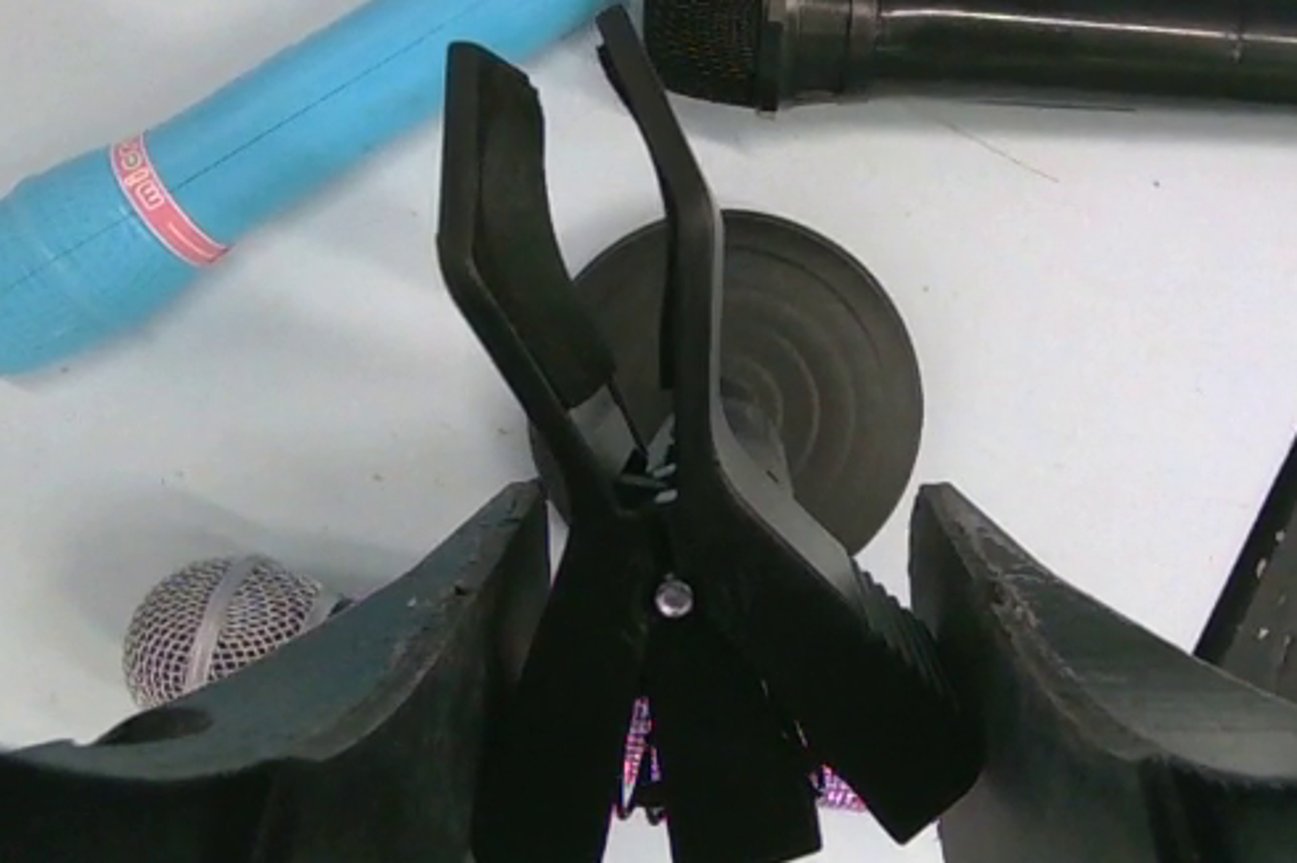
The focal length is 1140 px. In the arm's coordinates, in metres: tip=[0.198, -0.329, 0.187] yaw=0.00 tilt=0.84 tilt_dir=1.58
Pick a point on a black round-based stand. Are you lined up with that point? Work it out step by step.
Black round-based stand: at (821, 366)
Where the gripper would land if lowered vertically: (737, 507)
Error right in the picture ~ 0.018 m
Error up in the picture ~ 0.013 m
Picture right, in the arm's axes = (cos(yaw), sin(yaw)) = (cos(0.00), sin(0.00)) = (1.000, 0.000)
Picture up, in the arm's axes = (-sin(yaw), cos(yaw)) = (0.000, 1.000)
Move = error right * picture right + error up * picture up = 0.018 * (1.000, 0.000) + 0.013 * (0.000, 1.000) = (0.018, 0.013) m
Goal = tip + move = (0.198, -0.329) + (0.018, 0.013) = (0.216, -0.316) m
Distance to move = sqrt(0.018**2 + 0.013**2) = 0.022 m
Lined up (within 0.02 m)? 0.022 >= 0.02, so no
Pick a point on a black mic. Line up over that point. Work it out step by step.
Black mic: at (800, 17)
Where the gripper would land if lowered vertically: (737, 507)
Error right in the picture ~ 0.013 m
Error up in the picture ~ 0.099 m
Picture right, in the arm's axes = (cos(yaw), sin(yaw)) = (cos(0.00), sin(0.00)) = (1.000, 0.000)
Picture up, in the arm's axes = (-sin(yaw), cos(yaw)) = (0.000, 1.000)
Move = error right * picture right + error up * picture up = 0.013 * (1.000, 0.000) + 0.099 * (0.000, 1.000) = (0.013, 0.099) m
Goal = tip + move = (0.198, -0.329) + (0.013, 0.099) = (0.211, -0.230) m
Distance to move = sqrt(0.013**2 + 0.099**2) = 0.100 m
Lined up already (within 0.02 m)? 0.100 >= 0.02, so no
